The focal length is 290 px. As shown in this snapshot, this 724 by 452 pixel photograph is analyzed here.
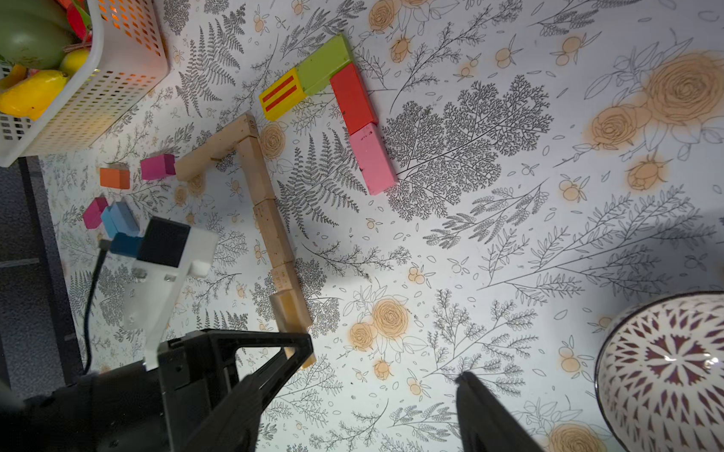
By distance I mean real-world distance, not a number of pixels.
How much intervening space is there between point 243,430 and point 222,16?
447mm

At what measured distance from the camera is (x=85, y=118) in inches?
16.38

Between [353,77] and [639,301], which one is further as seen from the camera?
[353,77]

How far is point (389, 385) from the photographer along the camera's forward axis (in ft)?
1.010

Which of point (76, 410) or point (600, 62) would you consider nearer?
point (76, 410)

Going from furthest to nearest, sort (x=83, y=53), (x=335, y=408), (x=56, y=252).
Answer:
(x=56, y=252) > (x=83, y=53) > (x=335, y=408)

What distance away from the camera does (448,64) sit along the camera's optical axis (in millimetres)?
264

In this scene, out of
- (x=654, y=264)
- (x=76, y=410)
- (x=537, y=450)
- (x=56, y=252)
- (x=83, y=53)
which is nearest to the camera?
(x=537, y=450)

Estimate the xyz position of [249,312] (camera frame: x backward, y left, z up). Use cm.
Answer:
(-38.3, 15.2, -10.9)

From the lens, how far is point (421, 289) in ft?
0.943

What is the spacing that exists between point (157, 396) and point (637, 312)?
286mm

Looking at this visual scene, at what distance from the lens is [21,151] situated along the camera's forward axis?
0.410 metres

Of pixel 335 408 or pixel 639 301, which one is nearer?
pixel 639 301

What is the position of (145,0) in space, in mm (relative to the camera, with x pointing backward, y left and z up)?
(-403, 311, 301)

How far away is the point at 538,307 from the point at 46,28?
2.253 ft

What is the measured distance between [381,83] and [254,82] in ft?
0.559

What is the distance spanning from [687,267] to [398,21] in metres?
0.297

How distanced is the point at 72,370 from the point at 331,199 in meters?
0.737

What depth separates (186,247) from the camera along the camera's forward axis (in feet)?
0.648

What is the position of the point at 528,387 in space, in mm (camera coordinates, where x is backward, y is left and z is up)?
(-255, -145, -132)

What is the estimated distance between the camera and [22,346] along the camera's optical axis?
0.559 metres

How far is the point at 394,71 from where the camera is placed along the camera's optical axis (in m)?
0.284

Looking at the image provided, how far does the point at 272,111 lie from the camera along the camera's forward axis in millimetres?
330
